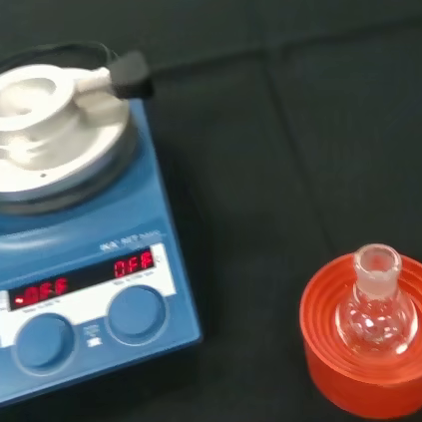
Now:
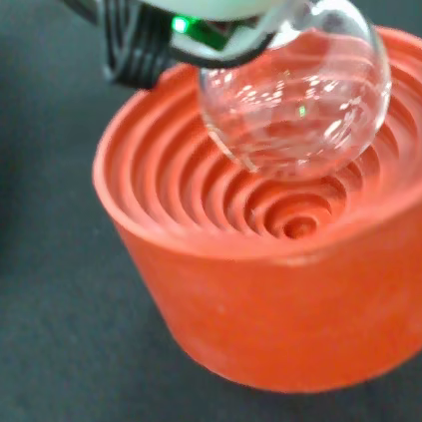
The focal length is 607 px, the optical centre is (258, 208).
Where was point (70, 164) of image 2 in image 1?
[245, 267]
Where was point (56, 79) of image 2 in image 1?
[221, 193]
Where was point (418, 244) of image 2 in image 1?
out of view
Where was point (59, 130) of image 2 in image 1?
[233, 239]
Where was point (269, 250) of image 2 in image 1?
[377, 383]
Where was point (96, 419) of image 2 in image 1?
[287, 418]
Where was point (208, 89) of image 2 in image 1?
[350, 298]
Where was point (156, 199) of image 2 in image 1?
[323, 337]
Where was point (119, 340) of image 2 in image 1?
[291, 382]
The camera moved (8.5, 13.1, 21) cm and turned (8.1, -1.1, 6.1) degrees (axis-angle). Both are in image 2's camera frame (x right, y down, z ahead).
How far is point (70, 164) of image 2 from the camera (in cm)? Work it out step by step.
Same point in image 1: (245, 267)
Lens distortion: small
Corrected for the turn = (245, 267) rotated by (-8.1, 1.1, -6.1) degrees = (268, 356)
Disparity in x = 268 − 70 = 198 px
Pixels from centre = 268 − 258 = 10 px
Depth = (focal length × move right − pixels from centre × move ahead) ÷ disparity = (607 × 8.5 − 10 × 21) ÷ 198 = (5159.5 − 210) ÷ 198 = 4949.5 ÷ 198 = 25.0 cm
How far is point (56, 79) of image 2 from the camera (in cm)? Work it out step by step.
Same point in image 1: (221, 193)
Lens distortion: small
Corrected for the turn = (221, 193) rotated by (-8.1, 1.1, -6.1) degrees = (236, 282)
Disparity in y = 282 − 79 = 203 px
Pixels from centre = 282 − 208 = 74 px
Depth = (focal length × move down − pixels from centre × move ahead) ÷ disparity = (607 × 13.1 − 74 × 21) ÷ 203 = (7951.7 − 1554) ÷ 203 = 6397.7 ÷ 203 = 31.5 cm
